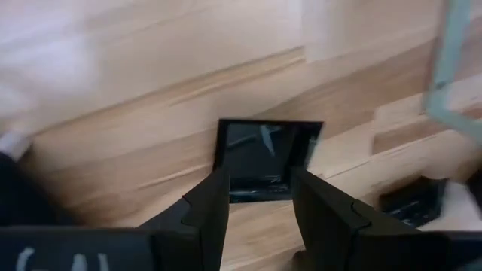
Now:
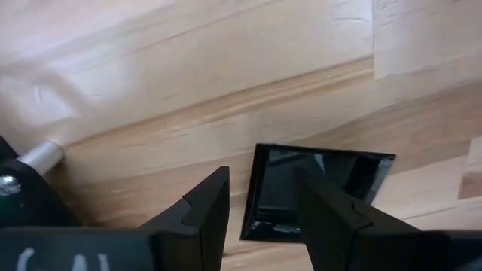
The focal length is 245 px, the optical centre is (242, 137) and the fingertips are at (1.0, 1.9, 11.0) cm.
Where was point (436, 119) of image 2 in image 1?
[351, 94]
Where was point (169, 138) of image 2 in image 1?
[138, 121]
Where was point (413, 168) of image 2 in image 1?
[338, 134]
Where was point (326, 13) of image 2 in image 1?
[267, 13]
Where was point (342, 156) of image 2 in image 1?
[285, 126]
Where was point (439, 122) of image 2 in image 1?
[353, 96]
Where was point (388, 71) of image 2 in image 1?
[316, 58]
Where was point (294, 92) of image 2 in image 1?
[243, 76]
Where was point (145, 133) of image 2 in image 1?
[115, 117]
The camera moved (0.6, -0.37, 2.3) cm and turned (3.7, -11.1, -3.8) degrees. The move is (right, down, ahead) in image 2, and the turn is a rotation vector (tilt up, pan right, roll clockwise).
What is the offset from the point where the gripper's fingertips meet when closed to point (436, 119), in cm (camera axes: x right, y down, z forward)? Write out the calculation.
Same point in image 1: (351, 94)
Lens distortion: small
Corrected for the turn = (351, 94) rotated by (-3.7, 11.1, 3.8) degrees = (415, 116)
Shift in x = 415 − 436 = -21 px
Pixels from centre = 415 − 242 = 173 px
Depth = (focal length × move right − pixels from centre × move ahead) / shift = (245 × 0.6 − 173 × 2.3) / (-21) = (147 − 397.9) / (-21) = -250.9 / (-21) = 11.9 cm
Right of the camera ≈ 9.6 cm
Down from the camera ≈ -0.9 cm
Offset = (right, down, depth) − fingertips = (9.6, -0.9, 11.9) − (1.0, 1.9, 11.0) = (8.6, -2.8, 0.9) cm
Between the fingers? no
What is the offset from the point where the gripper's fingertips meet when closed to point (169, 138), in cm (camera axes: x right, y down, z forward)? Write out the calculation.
Same point in image 1: (138, 121)
Lens distortion: small
Corrected for the turn = (138, 121) rotated by (-3.7, 11.1, 3.8) degrees = (191, 132)
Shift in x = 191 − 169 = 22 px
Pixels from centre = 191 − 242 = -51 px
Depth = (focal length × move right − pixels from centre × move ahead) / shift = (245 × 0.6 − (-51) × 2.3) / 22 = (147 − (-117.3)) / 22 = 264.3 / 22 = 12.0 cm
Right of the camera = (x − centre x) × depth / focal length = (169 − 242) × 12.0 / 245 = -3.6 cm
Down from the camera = (y − centre y) × depth / focal length = (138 − 137) × 12.0 / 245 = 0.0 cm
Offset = (right, down, depth) − fingertips = (-3.6, 0.0, 12.0) − (1.0, 1.9, 11.0) = (-4.6, -1.9, 1.0) cm
Between the fingers? no
